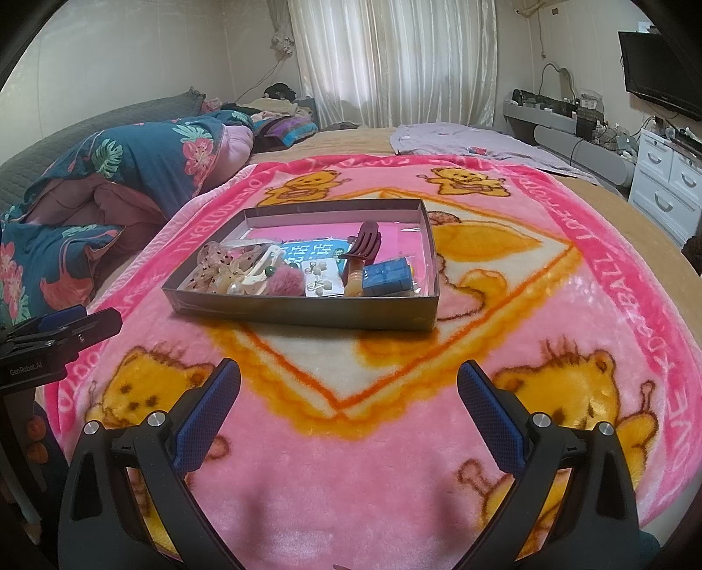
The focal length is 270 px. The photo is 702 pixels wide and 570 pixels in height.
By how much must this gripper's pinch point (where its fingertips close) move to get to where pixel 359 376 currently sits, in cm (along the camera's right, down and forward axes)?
(0.8, 3.2, 7.0)

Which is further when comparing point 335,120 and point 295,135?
point 335,120

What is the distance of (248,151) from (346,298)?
995mm

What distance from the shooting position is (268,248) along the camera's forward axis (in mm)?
340

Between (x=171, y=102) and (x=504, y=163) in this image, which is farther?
(x=171, y=102)

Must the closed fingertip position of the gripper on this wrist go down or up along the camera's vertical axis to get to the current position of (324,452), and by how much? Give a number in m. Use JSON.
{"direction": "down", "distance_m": 0.070}

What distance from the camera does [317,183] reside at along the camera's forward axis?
602 millimetres

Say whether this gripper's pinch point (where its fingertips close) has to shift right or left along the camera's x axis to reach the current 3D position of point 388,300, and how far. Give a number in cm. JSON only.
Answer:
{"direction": "right", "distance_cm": 3.1}

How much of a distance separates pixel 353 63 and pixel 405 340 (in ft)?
9.361

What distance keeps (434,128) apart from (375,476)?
1659 millimetres

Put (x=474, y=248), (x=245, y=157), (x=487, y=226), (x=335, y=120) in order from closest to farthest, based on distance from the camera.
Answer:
(x=474, y=248) < (x=487, y=226) < (x=245, y=157) < (x=335, y=120)

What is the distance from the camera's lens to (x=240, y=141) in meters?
0.882

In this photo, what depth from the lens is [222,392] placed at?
0.297 ft

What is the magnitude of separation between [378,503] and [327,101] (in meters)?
2.965

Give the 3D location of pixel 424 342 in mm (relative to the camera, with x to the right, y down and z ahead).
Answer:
(64, 46, 220)

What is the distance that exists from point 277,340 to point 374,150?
0.881 meters

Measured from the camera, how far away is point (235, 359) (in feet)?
0.727

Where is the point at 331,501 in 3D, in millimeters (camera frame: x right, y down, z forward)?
(-10, 128, 124)

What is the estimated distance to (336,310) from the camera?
8.95 inches

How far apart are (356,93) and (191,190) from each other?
94.93 inches

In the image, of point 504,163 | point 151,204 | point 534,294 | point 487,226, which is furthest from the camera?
point 504,163

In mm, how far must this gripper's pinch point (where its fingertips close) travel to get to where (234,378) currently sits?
56

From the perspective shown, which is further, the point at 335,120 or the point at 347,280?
the point at 335,120

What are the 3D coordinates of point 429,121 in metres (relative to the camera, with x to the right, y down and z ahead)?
(0.832, -1.701, 2.283)

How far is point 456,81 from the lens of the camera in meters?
1.950

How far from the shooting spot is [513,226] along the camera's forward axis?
0.361 meters

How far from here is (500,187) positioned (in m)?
0.502
